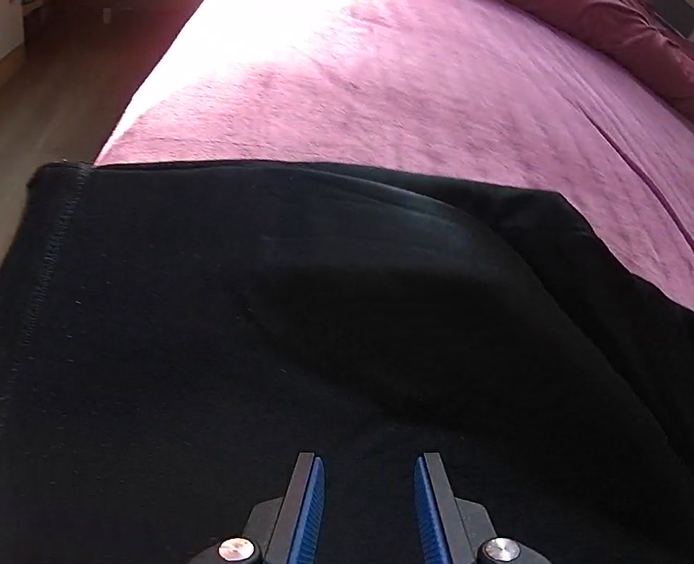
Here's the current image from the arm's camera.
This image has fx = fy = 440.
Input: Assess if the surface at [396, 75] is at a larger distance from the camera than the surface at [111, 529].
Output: yes
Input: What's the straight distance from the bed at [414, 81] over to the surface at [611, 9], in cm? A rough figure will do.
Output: 99
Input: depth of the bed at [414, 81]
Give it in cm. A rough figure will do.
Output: 39
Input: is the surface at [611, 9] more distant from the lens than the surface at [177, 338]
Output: yes
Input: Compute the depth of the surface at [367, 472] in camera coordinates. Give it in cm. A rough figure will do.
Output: 16
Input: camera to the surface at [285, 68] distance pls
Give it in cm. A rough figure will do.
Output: 36
